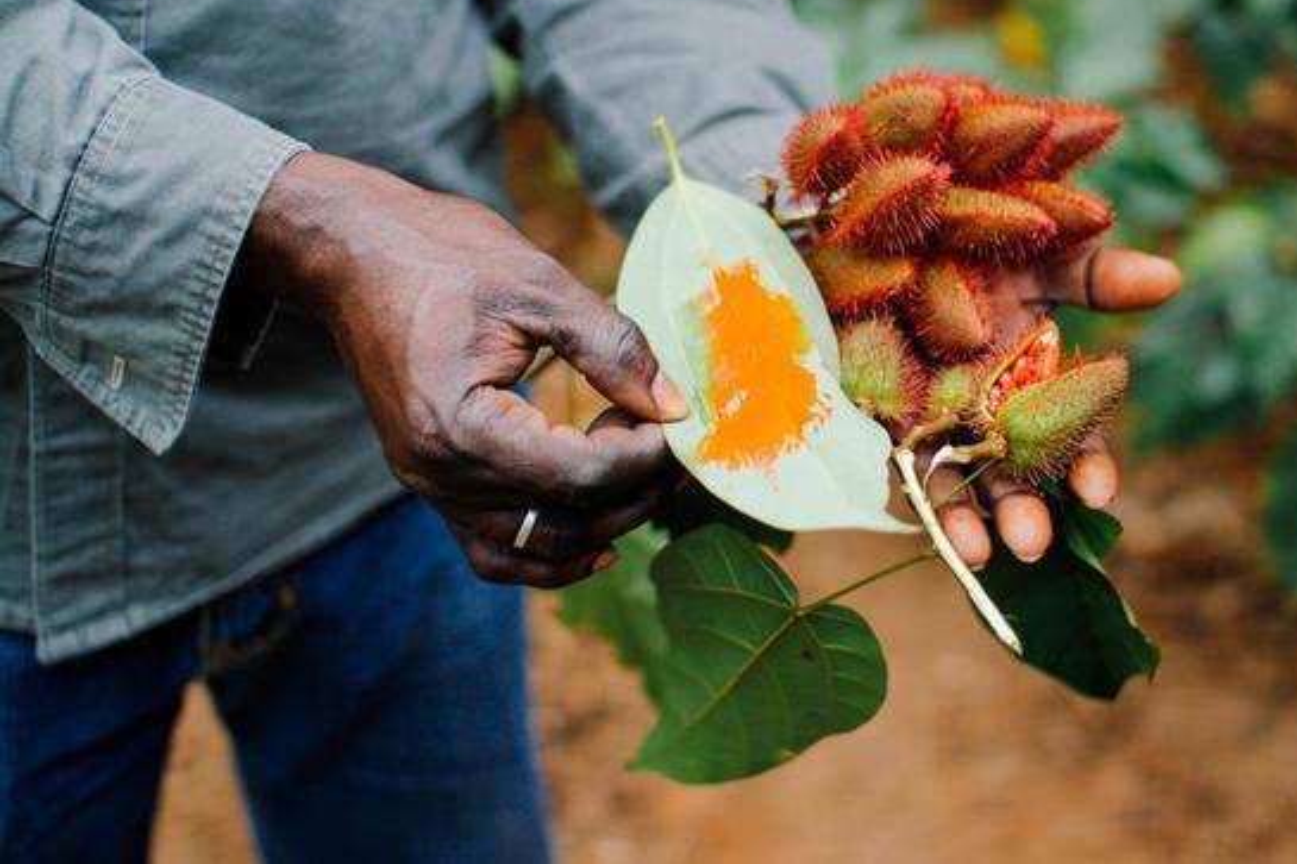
Find the depth of the red spiky pod near (888, 203). I need it in cm.

About 88.0 cm.

Camera distance of the leaf near (753, 362) (cm)?

About 84.3 cm.

The red spiky pod near (888, 203) less wide than 5 cm?

Yes.

